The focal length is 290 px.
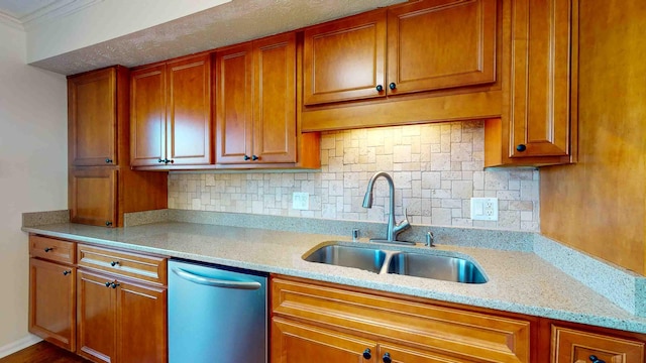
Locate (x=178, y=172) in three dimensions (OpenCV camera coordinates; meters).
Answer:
(-1.18, -0.07, 2.35)

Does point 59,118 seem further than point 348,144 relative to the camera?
Yes

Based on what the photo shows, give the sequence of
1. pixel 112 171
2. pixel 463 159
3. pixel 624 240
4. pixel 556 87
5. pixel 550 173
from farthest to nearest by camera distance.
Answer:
pixel 112 171, pixel 463 159, pixel 550 173, pixel 556 87, pixel 624 240

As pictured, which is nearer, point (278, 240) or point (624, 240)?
point (624, 240)

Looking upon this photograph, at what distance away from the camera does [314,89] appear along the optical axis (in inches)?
58.9

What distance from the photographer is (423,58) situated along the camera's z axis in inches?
50.4

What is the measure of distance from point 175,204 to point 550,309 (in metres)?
2.43

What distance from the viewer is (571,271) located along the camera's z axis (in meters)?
1.05

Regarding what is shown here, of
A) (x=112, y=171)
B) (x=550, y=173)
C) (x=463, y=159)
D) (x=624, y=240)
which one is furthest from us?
(x=112, y=171)

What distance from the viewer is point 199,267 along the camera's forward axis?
4.54 ft

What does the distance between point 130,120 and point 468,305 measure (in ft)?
7.82

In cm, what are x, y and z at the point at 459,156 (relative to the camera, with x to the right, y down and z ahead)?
(72, -13, 151)

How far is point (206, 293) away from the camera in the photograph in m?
1.35

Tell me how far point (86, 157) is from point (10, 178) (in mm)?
452

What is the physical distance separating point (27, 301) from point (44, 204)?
0.72 m

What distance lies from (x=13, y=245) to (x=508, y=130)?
123 inches

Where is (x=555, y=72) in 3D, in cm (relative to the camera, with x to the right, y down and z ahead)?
(87, -41, 107)

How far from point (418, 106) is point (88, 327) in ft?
7.67

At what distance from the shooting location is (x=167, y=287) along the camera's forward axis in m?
1.48

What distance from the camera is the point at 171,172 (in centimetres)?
239

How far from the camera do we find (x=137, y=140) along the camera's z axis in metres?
2.09

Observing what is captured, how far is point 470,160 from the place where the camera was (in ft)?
4.90

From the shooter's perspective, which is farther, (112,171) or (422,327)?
(112,171)
